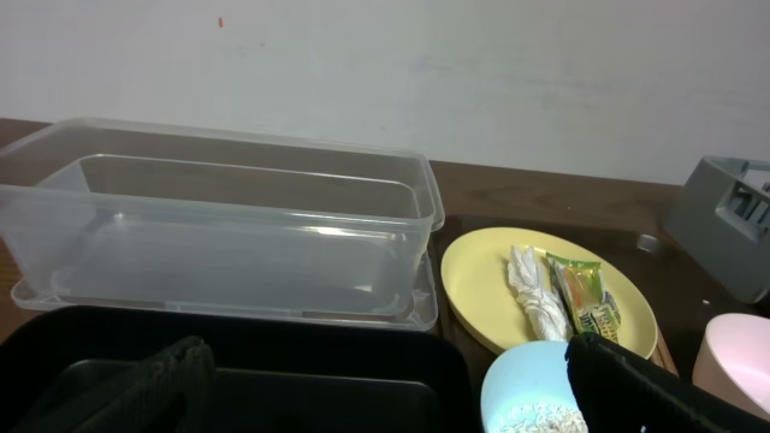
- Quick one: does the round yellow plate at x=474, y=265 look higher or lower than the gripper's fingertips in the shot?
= higher
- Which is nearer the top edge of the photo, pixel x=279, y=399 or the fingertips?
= the fingertips
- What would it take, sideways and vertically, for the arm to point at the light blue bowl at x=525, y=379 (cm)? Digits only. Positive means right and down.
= 9.2, 13.8
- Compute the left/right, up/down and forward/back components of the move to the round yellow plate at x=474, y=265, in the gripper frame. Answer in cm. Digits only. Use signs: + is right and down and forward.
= 8.5, 14.0, 25.5
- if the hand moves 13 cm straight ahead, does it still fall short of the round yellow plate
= yes
